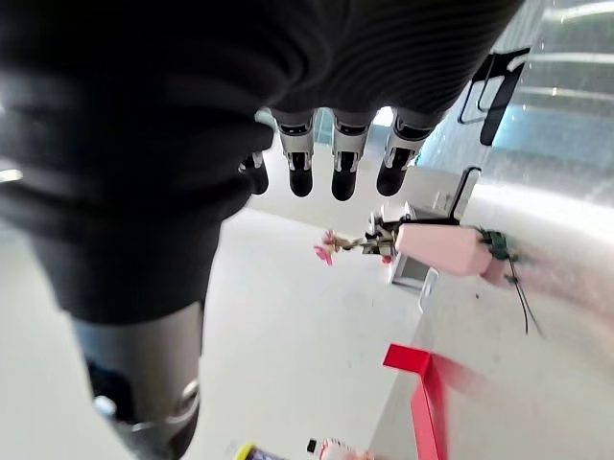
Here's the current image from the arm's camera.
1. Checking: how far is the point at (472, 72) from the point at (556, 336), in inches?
Close to 9.5 inches.
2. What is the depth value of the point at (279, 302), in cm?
140.2 centimetres from the camera.
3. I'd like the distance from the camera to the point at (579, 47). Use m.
Estimated at 0.270 metres.
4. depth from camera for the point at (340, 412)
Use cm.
Its depth is about 95.6 centimetres.
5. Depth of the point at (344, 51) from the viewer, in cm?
It's roughly 6.6 centimetres from the lens.
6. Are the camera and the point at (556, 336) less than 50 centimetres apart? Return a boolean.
True
